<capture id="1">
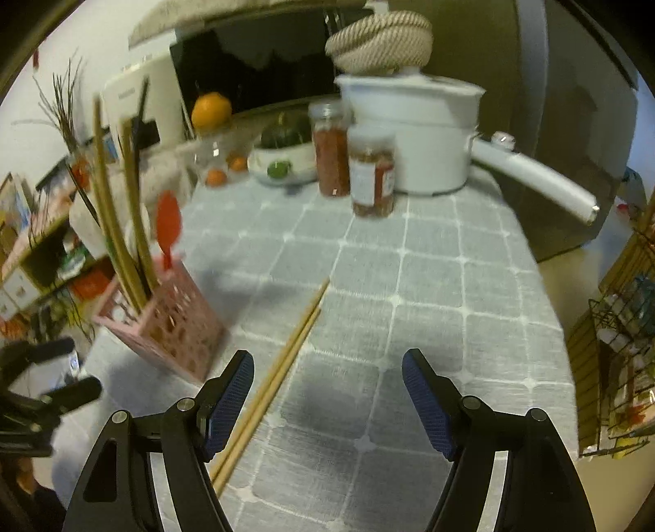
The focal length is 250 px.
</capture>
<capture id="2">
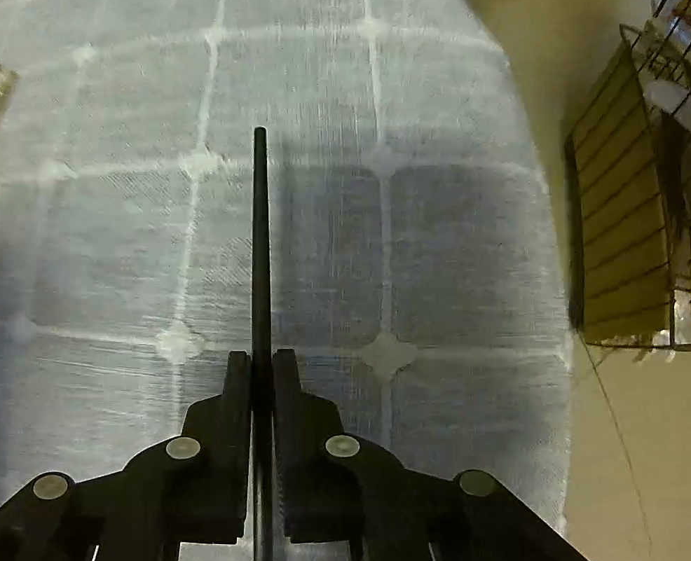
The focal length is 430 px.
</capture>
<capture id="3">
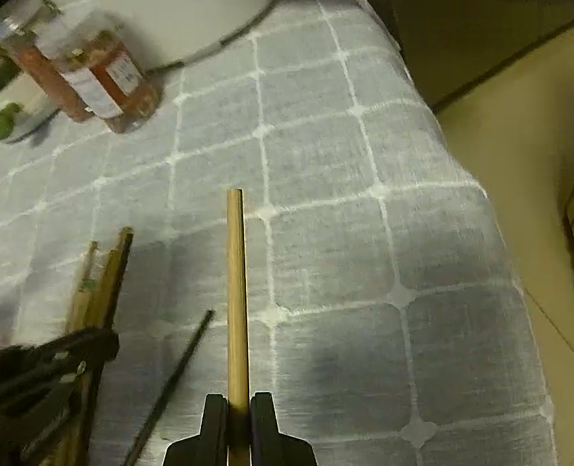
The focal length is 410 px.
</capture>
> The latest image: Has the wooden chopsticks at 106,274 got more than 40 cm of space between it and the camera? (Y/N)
N.
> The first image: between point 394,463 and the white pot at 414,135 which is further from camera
The white pot at 414,135.
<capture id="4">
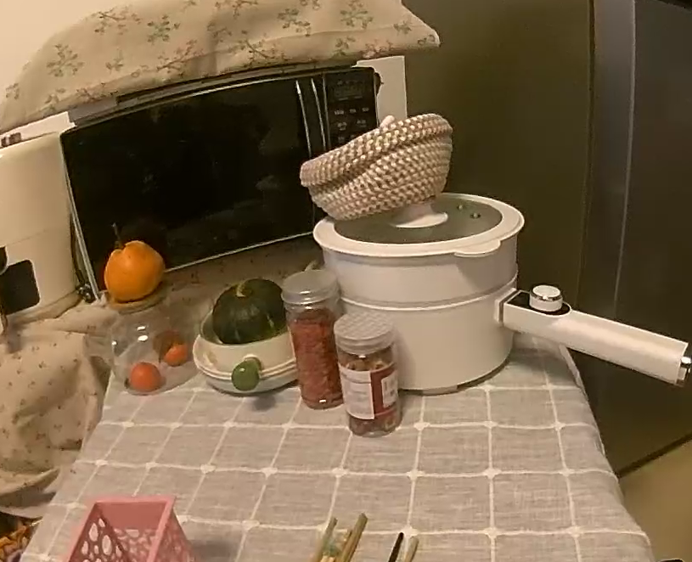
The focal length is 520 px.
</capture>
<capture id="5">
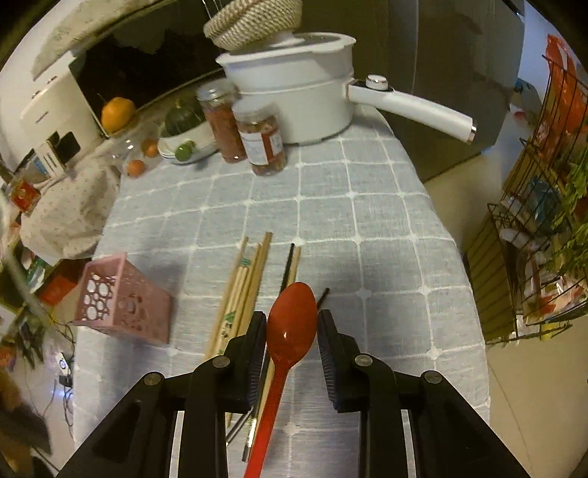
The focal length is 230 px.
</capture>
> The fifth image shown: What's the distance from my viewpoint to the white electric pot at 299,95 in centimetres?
29.4 cm.
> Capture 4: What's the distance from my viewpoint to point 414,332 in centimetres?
53.2 cm.
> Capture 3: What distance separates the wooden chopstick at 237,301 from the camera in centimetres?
13.5 cm.
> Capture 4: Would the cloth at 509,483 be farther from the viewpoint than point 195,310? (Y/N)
N.
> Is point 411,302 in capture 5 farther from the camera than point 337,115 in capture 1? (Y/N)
N.
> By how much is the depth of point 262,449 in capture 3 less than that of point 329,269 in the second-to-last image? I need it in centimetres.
49.0 cm.
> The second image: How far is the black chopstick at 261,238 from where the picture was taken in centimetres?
13.6 cm.
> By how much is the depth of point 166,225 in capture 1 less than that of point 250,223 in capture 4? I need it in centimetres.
62.9 cm.
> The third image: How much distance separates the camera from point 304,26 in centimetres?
35.1 cm.
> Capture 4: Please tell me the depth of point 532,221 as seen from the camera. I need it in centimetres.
74.7 cm.
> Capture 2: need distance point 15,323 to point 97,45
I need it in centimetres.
14.4 cm.
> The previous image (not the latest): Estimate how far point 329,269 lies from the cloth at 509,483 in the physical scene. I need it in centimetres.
29.2 cm.
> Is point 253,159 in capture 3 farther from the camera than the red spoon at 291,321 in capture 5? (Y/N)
Y.
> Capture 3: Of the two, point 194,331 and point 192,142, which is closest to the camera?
Point 194,331.
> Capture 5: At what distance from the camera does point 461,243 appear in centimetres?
57.5 cm.
